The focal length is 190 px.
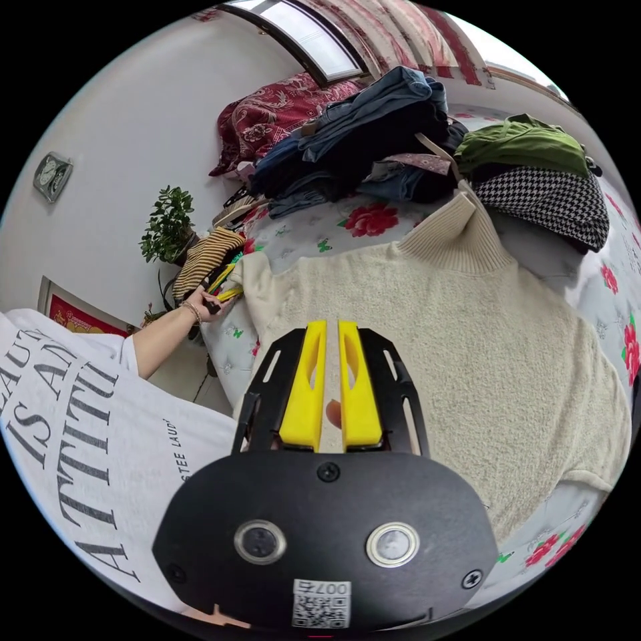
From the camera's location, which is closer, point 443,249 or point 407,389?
point 407,389

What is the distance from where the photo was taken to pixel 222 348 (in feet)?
1.66

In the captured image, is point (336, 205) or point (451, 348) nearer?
point (451, 348)

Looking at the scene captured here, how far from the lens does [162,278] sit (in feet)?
3.25

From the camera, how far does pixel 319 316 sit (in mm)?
361

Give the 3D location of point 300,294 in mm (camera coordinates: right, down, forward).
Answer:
(-45, -68, 401)

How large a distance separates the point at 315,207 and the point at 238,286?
37.8cm

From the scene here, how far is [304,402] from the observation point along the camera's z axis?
7.1 cm

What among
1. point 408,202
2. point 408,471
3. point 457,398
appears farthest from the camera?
point 408,202

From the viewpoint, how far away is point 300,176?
52.0cm

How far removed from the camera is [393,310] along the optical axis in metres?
0.29

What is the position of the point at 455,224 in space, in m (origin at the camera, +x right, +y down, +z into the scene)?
(0.226, -0.173, 0.241)

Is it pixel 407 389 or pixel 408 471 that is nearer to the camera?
pixel 408 471

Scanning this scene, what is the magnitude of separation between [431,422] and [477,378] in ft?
0.28

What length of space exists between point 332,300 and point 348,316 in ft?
0.17

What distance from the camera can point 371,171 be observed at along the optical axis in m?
0.33

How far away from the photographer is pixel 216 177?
0.99m

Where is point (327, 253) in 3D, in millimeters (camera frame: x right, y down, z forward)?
(15, -182, 449)

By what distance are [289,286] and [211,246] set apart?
428 millimetres

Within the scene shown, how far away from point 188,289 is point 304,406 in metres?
0.75

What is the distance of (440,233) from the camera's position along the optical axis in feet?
0.89

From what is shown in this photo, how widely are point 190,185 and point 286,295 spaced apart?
52.58 inches

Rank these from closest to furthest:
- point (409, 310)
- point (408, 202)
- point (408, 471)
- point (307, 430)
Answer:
point (408, 471), point (307, 430), point (409, 310), point (408, 202)
